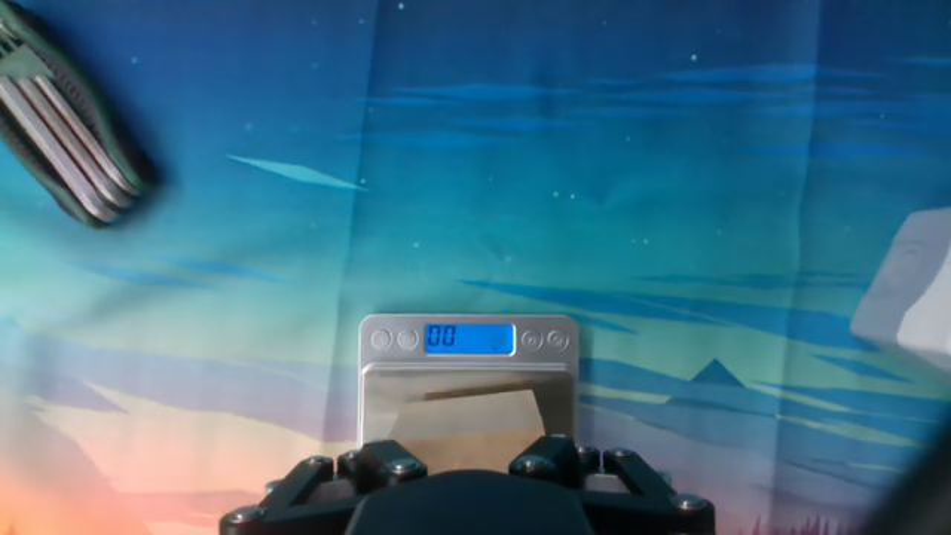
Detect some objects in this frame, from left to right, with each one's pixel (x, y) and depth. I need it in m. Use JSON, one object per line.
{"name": "green multi-tool", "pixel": [61, 128], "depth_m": 0.309}
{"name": "silver digital scale", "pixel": [403, 358], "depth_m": 0.319}
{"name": "white plastic box", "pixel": [905, 311], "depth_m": 0.296}

